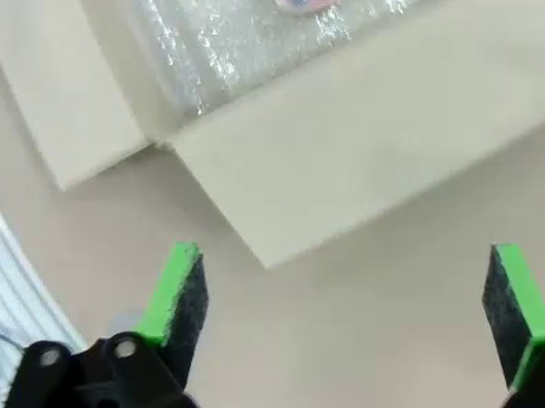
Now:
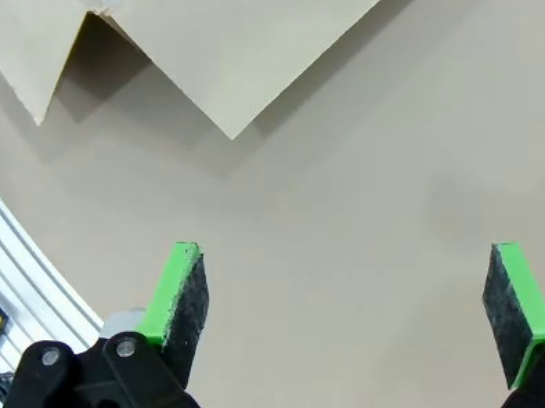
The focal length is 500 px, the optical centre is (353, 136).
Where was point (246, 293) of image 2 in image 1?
[238, 373]
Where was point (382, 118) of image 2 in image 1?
[409, 263]
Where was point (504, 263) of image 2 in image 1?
on the gripper
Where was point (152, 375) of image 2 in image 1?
on the gripper
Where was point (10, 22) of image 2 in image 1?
[42, 78]
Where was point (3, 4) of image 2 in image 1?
[35, 53]
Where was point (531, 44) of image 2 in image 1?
out of view
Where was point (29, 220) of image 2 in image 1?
[34, 253]
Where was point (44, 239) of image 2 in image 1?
[48, 276]
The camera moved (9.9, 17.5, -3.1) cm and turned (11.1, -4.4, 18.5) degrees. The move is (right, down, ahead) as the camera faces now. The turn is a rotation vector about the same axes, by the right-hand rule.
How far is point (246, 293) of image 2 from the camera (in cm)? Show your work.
Match in image 1: (238, 373)
Lens distortion: too large to triangulate
Estimated depth ≈ 39.2 cm
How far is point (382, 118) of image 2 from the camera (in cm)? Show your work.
Match in image 1: (409, 263)
Lens distortion: small
Without the rotation = (409, 263) rotated by (-11.1, 4.4, -18.5) degrees = (510, 340)
Disparity in y = 340 - 118 = 222 px
Pixels from centre = 340 - 136 = 204 px
Depth = (focal length * move down - pixels from centre * move ahead) / disparity = (500 * 17.5 - 204 * (-3.1)) / 222 = (8750 - (-632.4)) / 222 = 9382.4 / 222 = 42.3 cm
